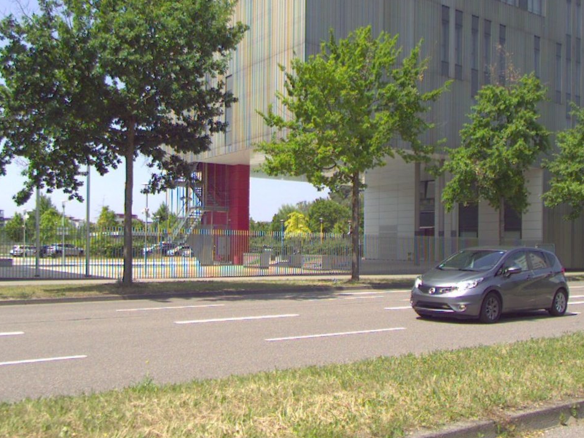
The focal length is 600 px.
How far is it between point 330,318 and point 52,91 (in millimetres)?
11196

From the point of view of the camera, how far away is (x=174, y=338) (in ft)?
28.7

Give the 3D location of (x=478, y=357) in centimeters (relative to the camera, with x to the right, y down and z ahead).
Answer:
(193, 140, 657)

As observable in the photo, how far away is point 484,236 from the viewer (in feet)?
137

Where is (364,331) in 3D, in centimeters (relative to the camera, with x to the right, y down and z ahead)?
(115, 175, 993)

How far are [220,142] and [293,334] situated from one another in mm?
30597

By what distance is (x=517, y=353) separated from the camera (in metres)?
6.92

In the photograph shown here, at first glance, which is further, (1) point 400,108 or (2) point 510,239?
(2) point 510,239

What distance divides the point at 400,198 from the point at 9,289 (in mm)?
43426

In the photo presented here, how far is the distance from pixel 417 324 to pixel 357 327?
1.25 m

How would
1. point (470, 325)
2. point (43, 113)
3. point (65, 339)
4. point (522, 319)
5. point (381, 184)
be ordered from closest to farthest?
point (65, 339)
point (470, 325)
point (522, 319)
point (43, 113)
point (381, 184)

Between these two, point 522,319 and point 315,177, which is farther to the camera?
point 315,177

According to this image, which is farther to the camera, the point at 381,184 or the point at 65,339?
the point at 381,184

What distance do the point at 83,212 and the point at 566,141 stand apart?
2763 cm

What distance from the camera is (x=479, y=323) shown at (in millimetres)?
11323

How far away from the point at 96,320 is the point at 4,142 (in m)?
9.01

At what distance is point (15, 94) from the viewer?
17758 millimetres

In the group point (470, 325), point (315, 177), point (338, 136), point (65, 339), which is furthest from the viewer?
point (315, 177)

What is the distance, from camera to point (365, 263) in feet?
115

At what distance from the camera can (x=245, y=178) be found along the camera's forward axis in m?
44.0

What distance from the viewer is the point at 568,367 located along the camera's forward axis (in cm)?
630

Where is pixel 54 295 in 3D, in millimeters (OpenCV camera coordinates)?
(-6618, 2047, 16149)

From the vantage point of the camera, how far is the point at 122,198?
19.0 metres
